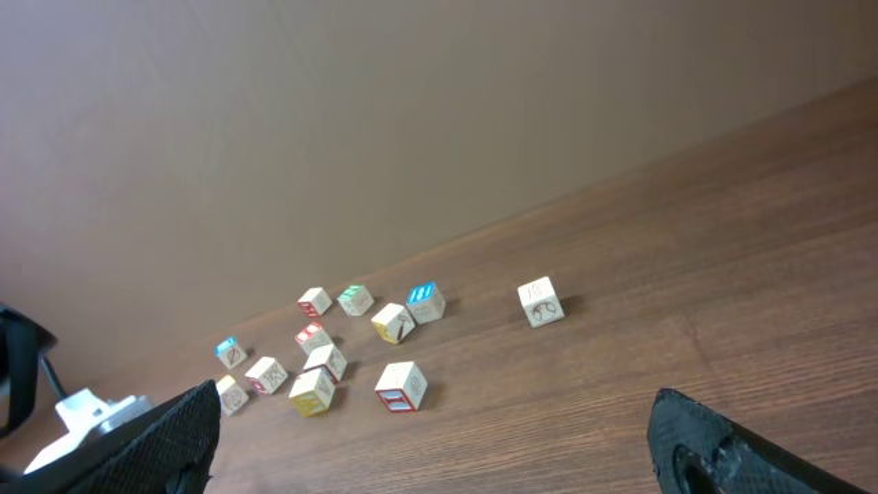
Seen from the wrist camera, the yellow-faced cube near (312, 391) is offset from the fingertips by 119 mm left.
Along where the gripper points, the separation between its tips and the shell-and-W cube near (425, 302) is 334 mm.
To line the gripper up with the shell-and-W cube near (425, 302), it needs to move 12 mm left.
The remaining forward travel before the fingers are even with the yellow-faced cube near (312, 391) is 255 mm.
Distance from the fingertips to the cream cube near (401, 389): 284 mm.
